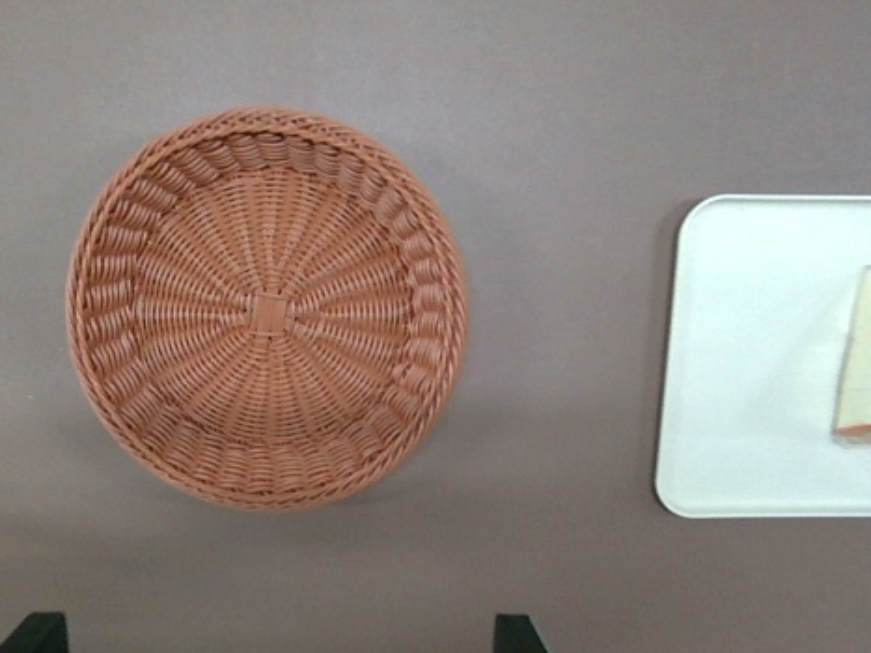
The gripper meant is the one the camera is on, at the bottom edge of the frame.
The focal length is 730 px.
Q1. Distance the end effector must still advance to draw even with the basket at (267, 286)?
A1. ~419 mm

Q2. Determine the left-right offset of the basket at (267, 286) from the fingertips.
A2. 43 mm to the left

